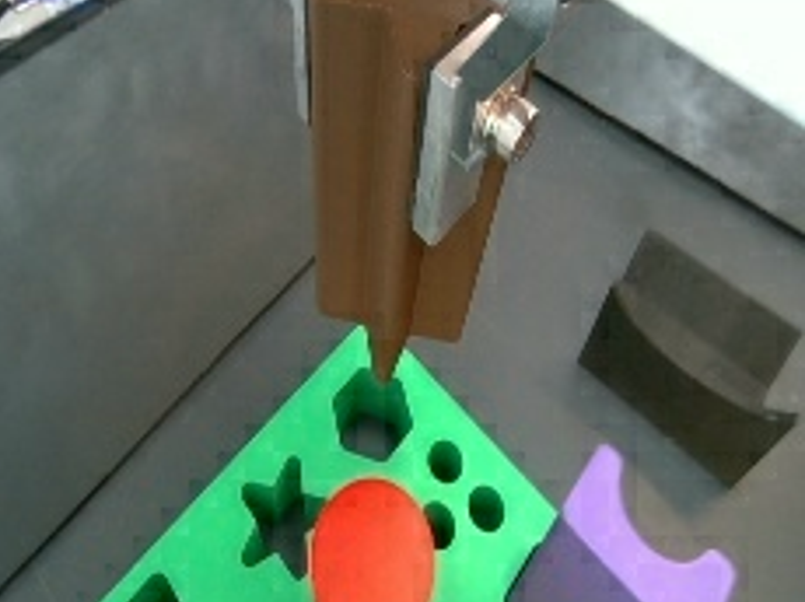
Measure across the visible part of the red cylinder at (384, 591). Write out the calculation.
Physical span ≈ 4.3 cm
Opposite edges: (316, 591), (428, 591)
Span in pixels = 428 - 316 = 112 px
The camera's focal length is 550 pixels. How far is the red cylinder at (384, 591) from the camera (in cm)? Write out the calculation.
Depth = focal length · physical span / span in pixels = 550 · 4.3 / 112 = 21.1 cm
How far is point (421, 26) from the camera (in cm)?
12.3
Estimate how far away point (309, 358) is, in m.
0.44
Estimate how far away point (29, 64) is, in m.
0.36
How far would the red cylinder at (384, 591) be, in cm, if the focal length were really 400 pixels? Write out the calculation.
Depth = focal length · physical span / span in pixels = 400 · 4.3 / 112 = 15.4 cm
